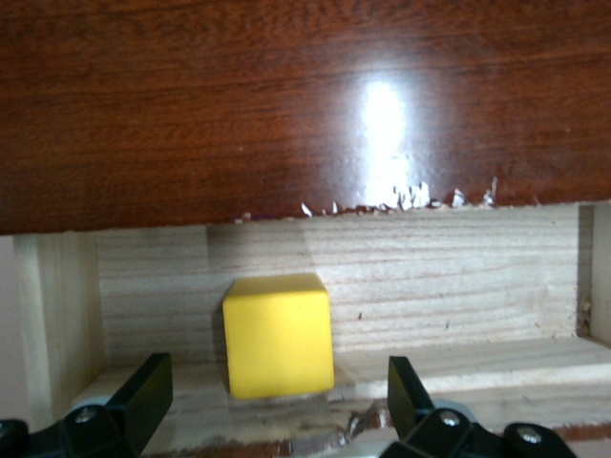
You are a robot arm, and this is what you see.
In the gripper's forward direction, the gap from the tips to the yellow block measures 0.4 inches.
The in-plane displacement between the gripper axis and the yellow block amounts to 0.1 inches to the left and 0.7 inches up.
